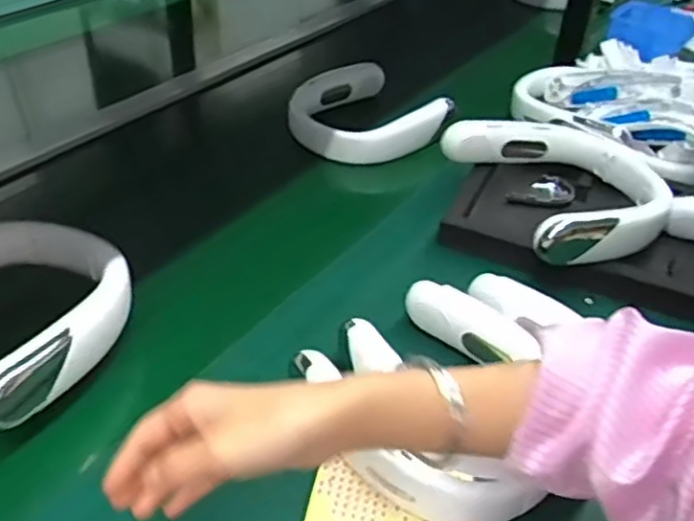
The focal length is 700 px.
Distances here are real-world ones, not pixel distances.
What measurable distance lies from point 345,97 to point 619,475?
77.5 centimetres

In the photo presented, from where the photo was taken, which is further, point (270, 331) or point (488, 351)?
point (270, 331)

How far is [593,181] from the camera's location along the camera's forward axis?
2.831 feet

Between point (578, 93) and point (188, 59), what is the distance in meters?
1.015

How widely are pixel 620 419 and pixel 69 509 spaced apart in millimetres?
404

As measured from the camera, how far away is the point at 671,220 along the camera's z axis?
2.649ft

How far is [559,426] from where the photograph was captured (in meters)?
0.376

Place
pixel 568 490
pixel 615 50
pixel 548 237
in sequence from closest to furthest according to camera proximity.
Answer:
pixel 568 490 < pixel 548 237 < pixel 615 50

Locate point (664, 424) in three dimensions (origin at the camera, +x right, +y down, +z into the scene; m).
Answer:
(0.166, 0.086, 0.365)

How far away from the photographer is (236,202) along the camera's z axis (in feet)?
6.571

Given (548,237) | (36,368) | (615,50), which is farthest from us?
(615,50)

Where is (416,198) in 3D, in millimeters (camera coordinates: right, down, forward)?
(79, -70, 791)

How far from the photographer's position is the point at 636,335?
1.283 feet

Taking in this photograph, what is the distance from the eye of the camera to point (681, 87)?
3.310 feet

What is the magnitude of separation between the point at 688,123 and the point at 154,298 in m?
0.747

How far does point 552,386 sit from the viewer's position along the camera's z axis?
37.9 cm

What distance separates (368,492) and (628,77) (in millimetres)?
801

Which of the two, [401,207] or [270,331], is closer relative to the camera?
[401,207]

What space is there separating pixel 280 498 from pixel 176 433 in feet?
0.564

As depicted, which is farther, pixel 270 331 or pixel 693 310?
pixel 270 331

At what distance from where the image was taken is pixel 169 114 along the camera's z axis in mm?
1885

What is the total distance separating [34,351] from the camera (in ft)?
1.764

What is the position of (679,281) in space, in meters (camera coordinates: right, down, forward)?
(0.335, 0.021, 0.702)
